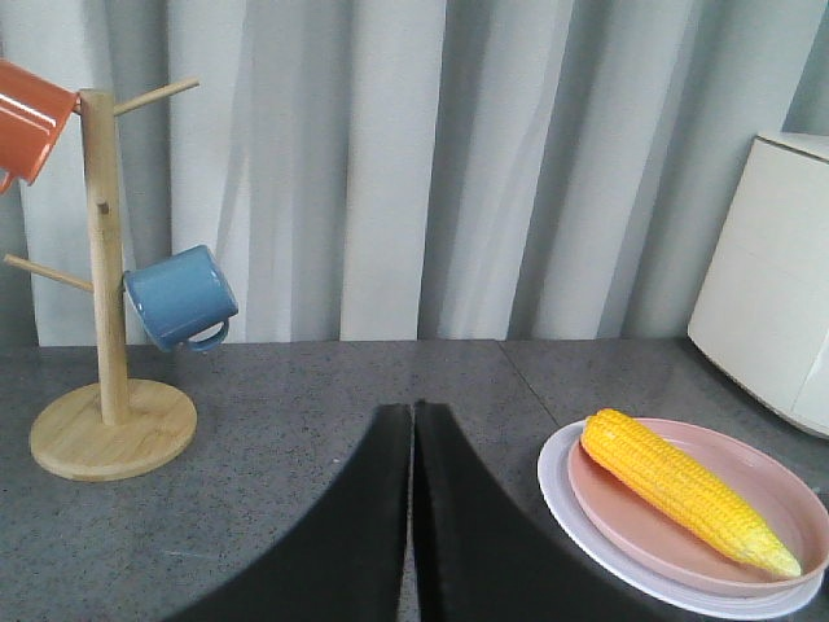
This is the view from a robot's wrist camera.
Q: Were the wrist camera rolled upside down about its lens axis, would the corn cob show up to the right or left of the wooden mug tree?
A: Left.
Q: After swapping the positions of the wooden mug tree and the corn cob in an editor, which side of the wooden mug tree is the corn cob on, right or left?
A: Left.
